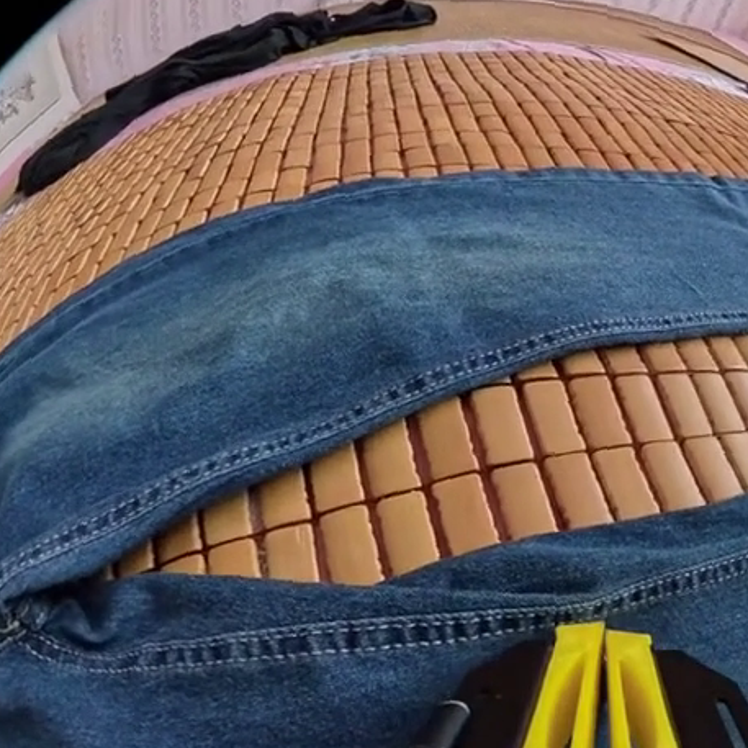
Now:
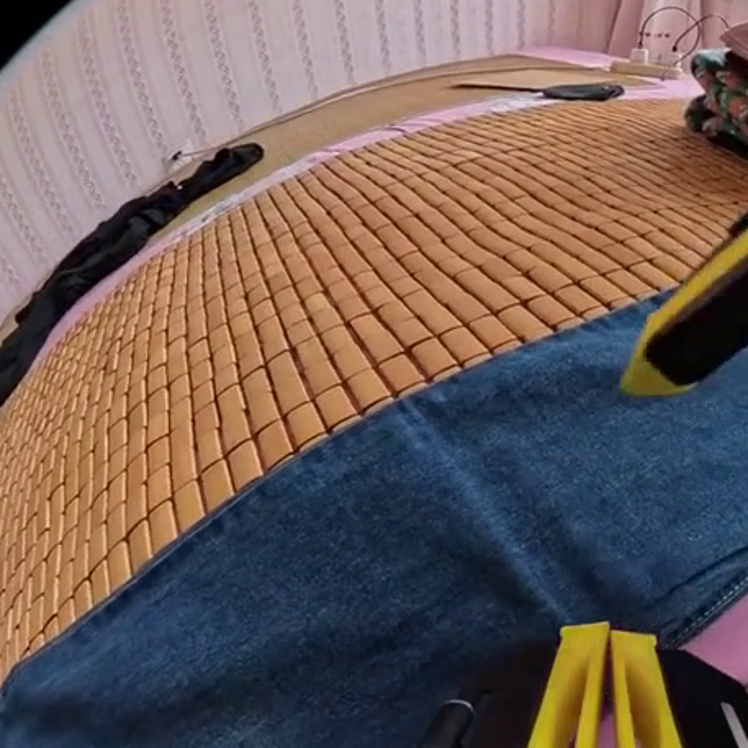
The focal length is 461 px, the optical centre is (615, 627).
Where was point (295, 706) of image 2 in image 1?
out of view
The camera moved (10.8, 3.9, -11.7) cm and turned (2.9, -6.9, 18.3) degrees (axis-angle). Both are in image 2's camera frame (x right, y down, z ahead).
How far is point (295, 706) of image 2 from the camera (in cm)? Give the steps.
Same point in image 1: out of view, so can't triangulate
Depth by eye ~ 24.8 cm
